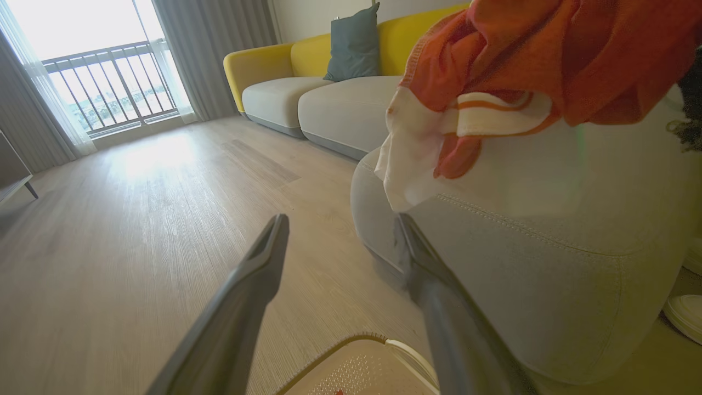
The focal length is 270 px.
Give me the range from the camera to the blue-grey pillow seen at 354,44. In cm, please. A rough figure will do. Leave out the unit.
178
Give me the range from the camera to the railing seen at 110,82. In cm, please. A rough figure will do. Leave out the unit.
278
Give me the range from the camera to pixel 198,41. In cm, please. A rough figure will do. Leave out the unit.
309
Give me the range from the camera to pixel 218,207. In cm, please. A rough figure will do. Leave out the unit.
129
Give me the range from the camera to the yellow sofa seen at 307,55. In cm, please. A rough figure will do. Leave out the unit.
248
